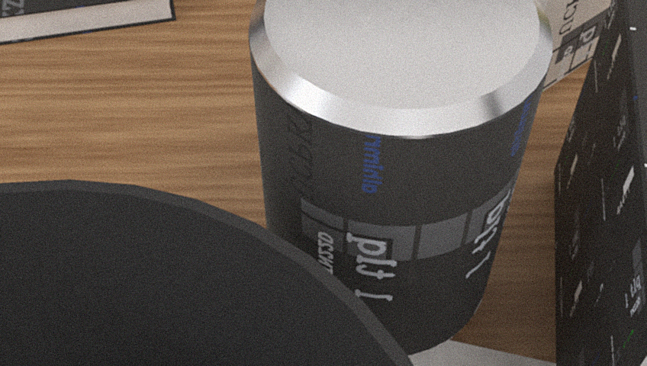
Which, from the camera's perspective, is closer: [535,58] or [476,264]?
[535,58]

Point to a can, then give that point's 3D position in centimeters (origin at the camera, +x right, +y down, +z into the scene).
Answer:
[397, 143], at (1.6, -0.9, 17.3)

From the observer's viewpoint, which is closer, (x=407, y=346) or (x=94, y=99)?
(x=407, y=346)

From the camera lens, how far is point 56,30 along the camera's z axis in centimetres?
35.7

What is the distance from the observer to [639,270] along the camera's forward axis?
17.6cm

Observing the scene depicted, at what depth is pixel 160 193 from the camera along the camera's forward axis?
17.5cm

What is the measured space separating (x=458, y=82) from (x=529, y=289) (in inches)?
4.74

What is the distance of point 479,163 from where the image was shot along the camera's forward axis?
0.18 metres

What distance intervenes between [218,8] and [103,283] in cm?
20.0

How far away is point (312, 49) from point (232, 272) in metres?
0.06

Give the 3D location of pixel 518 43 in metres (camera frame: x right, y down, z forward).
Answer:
(0.045, -0.032, 0.184)

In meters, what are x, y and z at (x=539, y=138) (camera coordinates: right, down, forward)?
(0.086, -0.018, 0.318)

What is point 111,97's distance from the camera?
334 mm

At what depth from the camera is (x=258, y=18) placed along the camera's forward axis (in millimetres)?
193

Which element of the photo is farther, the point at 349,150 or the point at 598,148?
the point at 598,148

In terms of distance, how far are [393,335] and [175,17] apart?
0.20 meters

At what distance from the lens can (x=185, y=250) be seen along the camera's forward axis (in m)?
0.18

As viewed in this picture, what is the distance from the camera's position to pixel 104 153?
31.3 cm
